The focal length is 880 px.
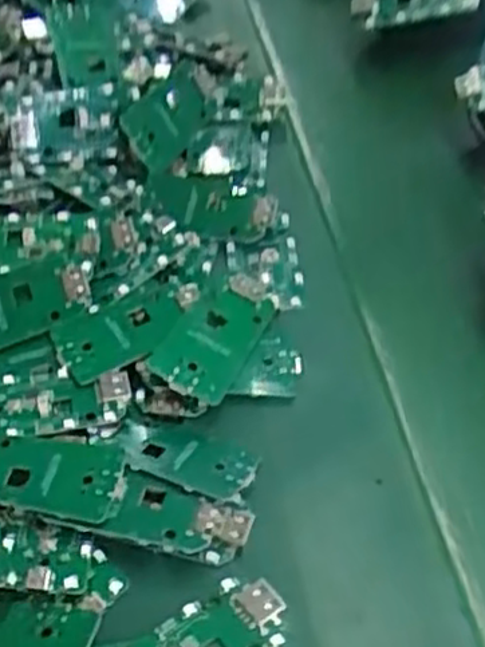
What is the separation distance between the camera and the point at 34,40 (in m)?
0.430

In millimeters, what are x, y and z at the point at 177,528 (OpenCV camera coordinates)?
(-22, 69, 293)

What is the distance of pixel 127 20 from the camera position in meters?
0.460

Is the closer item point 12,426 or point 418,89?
point 12,426

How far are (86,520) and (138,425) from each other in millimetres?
51

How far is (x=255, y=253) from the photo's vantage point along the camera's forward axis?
0.395m

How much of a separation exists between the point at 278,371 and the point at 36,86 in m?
0.185

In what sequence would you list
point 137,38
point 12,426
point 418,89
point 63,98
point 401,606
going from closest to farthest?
point 401,606 → point 12,426 → point 63,98 → point 137,38 → point 418,89

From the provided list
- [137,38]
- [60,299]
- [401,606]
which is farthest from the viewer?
[137,38]

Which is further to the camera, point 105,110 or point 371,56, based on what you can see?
point 371,56

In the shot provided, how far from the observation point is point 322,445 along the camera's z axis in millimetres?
330

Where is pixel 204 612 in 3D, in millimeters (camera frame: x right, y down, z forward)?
(-12, 95, 283)

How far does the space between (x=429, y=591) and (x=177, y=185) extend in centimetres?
21.4

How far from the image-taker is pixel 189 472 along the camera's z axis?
310 mm

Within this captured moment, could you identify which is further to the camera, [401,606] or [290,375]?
[290,375]

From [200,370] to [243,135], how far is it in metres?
0.151

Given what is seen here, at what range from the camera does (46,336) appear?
1.163ft

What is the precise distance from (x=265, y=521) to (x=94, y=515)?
0.198ft

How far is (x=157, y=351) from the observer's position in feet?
1.137

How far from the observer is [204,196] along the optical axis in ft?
1.343

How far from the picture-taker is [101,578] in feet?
0.959

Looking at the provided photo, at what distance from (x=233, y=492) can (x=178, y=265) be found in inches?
4.61

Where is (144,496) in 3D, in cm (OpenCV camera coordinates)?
(-3.4, 6.1, 30.5)
